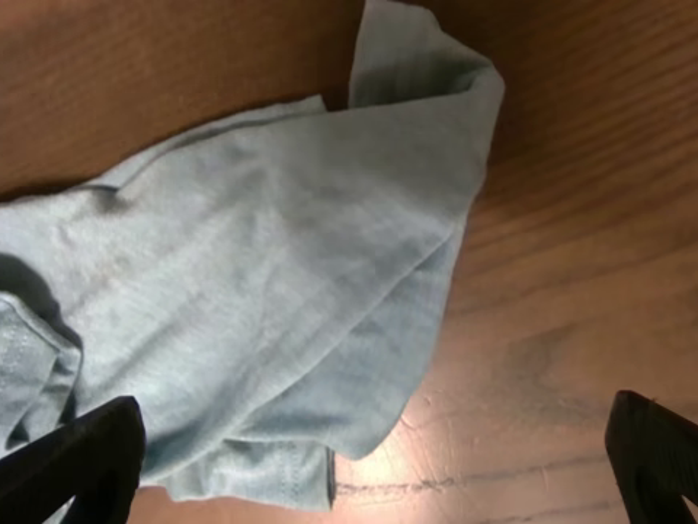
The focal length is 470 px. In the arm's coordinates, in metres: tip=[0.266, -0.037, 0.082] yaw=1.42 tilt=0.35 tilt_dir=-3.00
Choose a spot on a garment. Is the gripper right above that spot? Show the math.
Garment: pixel (218, 286)
Spot straight below the gripper: (396, 327)
Error right in the picture ≈ -0.073 m
Error up in the picture ≈ 0.015 m
Picture right, in the arm's axes = (cos(yaw), sin(yaw)) = (cos(1.42), sin(1.42)) = (0.150, 0.989)
Picture up, in the arm's axes = (-sin(yaw), cos(yaw)) = (-0.989, 0.150)
Move = error right × picture right + error up × picture up = -0.073 × (0.150, 0.989) + 0.015 × (-0.989, 0.150) = (-0.026, -0.070) m
New position = tip + move = (0.266, -0.037) + (-0.026, -0.070) = (0.240, -0.107) m
Distance to move = √((-0.026)² + (-0.070)²) = 0.075 m
Lined up (within 0.02 m)? 0.075 ≥ 0.02, so no
